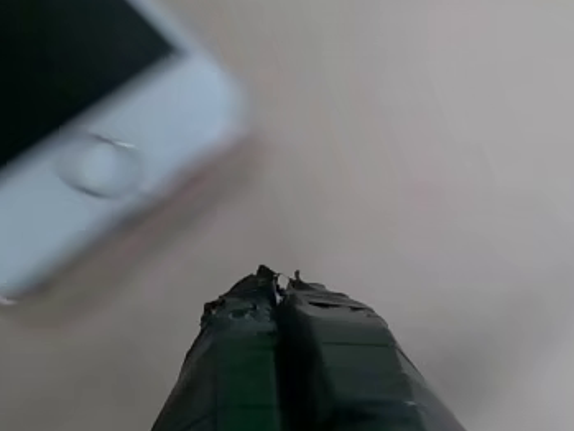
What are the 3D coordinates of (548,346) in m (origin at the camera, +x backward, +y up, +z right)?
(-0.128, -0.025, 0.049)

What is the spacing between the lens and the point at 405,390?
0.06m

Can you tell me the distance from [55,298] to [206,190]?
33 millimetres

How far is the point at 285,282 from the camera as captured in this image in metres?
0.12

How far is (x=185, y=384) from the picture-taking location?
66mm

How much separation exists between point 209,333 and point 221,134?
0.05 meters

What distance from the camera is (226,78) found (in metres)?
0.12

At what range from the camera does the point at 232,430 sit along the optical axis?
6.1cm

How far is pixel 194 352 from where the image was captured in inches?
2.84

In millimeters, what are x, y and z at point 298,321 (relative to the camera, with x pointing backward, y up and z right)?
(-77, -13, 1)

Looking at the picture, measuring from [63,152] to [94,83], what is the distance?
0.01 m

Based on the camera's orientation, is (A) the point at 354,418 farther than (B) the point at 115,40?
No

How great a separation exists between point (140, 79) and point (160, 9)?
1.7 centimetres

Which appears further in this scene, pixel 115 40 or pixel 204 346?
pixel 115 40

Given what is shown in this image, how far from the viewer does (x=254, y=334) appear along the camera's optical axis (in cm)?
7.3

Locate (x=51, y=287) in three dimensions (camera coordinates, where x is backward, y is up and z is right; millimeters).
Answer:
(-103, -12, -39)

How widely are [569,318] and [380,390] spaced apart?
8.1cm

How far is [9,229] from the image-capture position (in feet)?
0.32

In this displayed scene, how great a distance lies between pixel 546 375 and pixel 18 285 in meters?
0.10

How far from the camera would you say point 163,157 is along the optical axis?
11.1 centimetres
